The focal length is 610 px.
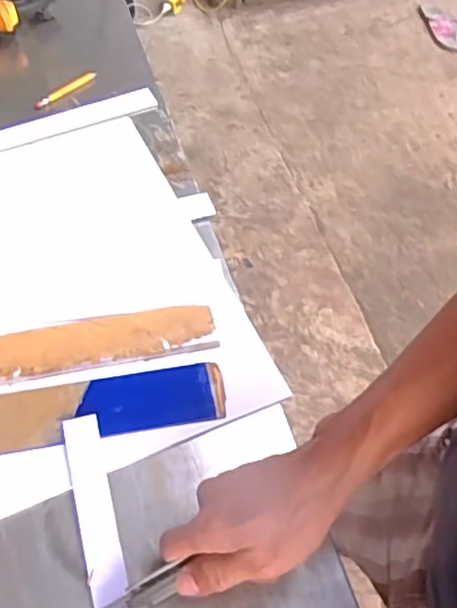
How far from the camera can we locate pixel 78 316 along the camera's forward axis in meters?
0.541

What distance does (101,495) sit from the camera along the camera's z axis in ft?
1.528

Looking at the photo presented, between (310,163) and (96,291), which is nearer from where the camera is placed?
(96,291)

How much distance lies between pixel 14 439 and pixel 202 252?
246mm

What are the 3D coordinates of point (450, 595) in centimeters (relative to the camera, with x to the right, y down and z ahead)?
(12.5, 16.6, 36.6)

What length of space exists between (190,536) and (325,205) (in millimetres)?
1350

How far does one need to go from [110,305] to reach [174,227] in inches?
4.42

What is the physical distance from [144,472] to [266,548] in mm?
132

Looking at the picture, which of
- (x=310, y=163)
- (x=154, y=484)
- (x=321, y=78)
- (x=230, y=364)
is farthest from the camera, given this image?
(x=321, y=78)

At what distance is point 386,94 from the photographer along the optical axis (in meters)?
1.932

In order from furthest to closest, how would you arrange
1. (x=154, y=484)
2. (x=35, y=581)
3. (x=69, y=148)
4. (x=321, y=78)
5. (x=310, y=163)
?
(x=321, y=78)
(x=310, y=163)
(x=69, y=148)
(x=154, y=484)
(x=35, y=581)

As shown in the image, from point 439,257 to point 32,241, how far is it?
1.251 m

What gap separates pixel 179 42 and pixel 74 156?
1.447 m

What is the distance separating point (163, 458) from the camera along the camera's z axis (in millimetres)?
487

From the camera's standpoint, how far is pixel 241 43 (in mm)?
1989

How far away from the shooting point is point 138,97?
2.298 feet

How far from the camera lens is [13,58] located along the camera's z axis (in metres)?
0.745

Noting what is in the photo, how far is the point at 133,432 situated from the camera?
491mm

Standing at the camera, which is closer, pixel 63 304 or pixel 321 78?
pixel 63 304

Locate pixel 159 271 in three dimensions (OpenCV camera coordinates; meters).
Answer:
(-0.067, -0.031, 0.582)

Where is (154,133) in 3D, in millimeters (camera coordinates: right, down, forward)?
(-84, -192, 679)

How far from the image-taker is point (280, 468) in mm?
409
